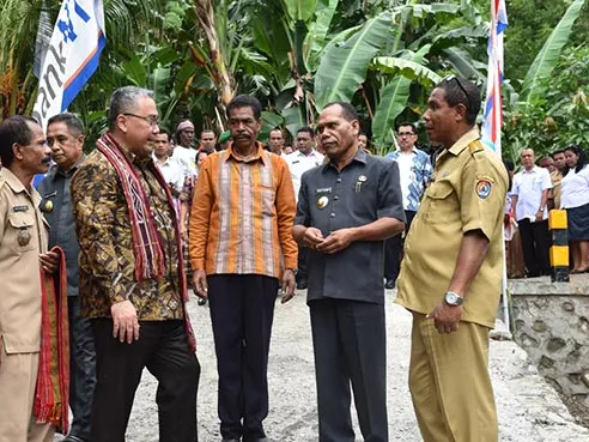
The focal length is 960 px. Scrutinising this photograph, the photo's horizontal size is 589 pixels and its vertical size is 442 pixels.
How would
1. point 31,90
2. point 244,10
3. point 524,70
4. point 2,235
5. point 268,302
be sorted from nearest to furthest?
point 2,235
point 268,302
point 31,90
point 244,10
point 524,70

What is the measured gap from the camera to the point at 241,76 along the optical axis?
1626cm

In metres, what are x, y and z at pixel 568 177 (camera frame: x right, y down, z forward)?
(3.32, -0.52, 11.87)

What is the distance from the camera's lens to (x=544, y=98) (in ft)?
59.0

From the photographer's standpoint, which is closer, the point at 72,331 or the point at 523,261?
the point at 72,331

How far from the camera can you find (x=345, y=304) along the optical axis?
15.9ft

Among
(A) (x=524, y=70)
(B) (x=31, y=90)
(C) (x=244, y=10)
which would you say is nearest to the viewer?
(B) (x=31, y=90)

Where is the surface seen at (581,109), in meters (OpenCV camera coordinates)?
(5.13, -2.00, 17.54)

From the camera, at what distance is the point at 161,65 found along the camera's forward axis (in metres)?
15.5

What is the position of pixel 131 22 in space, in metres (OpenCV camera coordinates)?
(-2.03, -2.47, 11.83)

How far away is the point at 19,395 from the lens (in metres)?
4.07

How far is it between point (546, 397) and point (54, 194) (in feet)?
11.6

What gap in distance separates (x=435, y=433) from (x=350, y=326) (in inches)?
31.0

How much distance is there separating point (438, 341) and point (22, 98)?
8946 millimetres

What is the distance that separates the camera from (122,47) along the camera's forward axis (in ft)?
39.8

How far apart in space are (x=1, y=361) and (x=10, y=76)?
8.49 meters

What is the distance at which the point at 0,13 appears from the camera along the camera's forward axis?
1201 centimetres

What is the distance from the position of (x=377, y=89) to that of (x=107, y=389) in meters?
12.6

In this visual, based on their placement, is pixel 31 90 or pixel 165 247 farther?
pixel 31 90

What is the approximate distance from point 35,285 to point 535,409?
352 cm

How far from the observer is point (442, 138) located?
4.35 m

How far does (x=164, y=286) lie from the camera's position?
13.7 ft
